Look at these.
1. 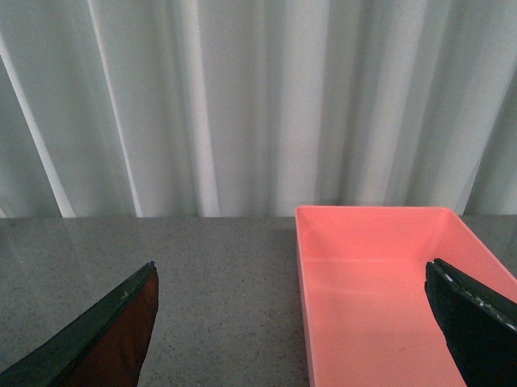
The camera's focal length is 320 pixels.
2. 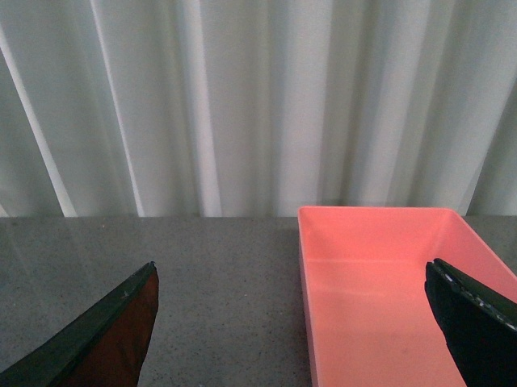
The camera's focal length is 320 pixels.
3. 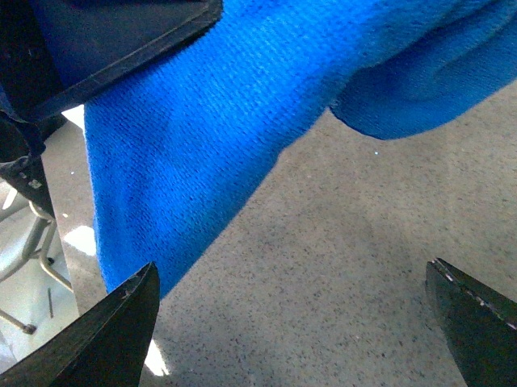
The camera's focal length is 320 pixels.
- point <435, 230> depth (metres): 0.316
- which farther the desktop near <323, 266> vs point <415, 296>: desktop near <323, 266>
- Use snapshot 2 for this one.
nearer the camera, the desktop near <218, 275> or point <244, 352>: point <244, 352>
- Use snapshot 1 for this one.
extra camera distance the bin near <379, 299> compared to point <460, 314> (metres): 0.388
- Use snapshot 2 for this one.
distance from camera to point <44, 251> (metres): 0.585
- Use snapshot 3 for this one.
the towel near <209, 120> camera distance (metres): 0.118
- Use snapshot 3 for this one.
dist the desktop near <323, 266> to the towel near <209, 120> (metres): 0.264
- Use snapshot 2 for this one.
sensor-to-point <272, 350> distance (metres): 0.404
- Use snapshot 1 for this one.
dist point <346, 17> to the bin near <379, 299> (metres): 0.442
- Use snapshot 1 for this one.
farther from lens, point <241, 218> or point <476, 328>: point <241, 218>
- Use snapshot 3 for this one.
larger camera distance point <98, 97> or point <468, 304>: point <98, 97>
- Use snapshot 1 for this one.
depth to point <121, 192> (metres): 0.711
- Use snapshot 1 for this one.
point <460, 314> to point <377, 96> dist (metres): 0.523
